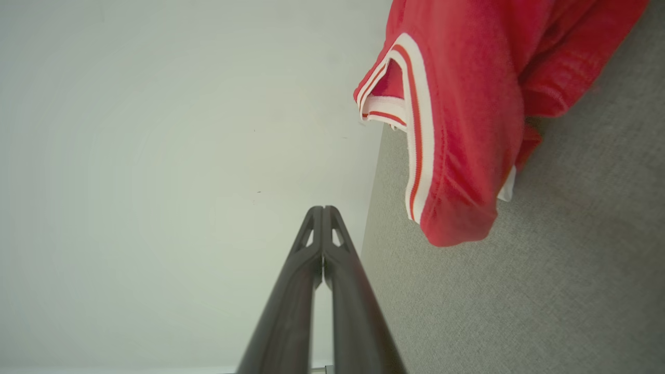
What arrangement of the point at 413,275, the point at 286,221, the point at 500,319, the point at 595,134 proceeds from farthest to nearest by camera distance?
the point at 286,221 → the point at 413,275 → the point at 500,319 → the point at 595,134

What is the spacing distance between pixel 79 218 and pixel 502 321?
86.8cm

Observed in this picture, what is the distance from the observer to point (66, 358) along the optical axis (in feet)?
2.31

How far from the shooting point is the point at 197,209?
649mm

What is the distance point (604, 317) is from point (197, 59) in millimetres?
624

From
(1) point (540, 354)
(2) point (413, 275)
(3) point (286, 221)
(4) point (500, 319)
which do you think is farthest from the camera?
(3) point (286, 221)

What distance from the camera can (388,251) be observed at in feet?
1.23

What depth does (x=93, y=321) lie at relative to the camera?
686 millimetres

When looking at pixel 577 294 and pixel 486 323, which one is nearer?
pixel 577 294

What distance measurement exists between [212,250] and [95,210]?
29.8 centimetres

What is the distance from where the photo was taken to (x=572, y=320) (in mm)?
121

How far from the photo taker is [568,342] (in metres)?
0.12

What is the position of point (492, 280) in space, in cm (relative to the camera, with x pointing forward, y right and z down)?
(17.2, 11.0, 6.5)

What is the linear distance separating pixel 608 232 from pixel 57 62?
2.594ft

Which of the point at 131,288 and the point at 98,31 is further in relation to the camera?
the point at 131,288

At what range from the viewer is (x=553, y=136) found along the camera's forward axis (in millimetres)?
132

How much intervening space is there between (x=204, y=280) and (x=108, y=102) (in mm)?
512

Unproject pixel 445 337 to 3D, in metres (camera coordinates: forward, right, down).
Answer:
(0.223, 0.101, 0.135)

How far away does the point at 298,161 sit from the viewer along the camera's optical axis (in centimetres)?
60.8

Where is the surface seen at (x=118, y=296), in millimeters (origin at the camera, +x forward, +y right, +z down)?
(735, -638, 331)

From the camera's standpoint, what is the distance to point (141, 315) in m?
0.78

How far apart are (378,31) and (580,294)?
0.50 m

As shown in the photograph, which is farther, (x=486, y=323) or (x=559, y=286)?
(x=486, y=323)
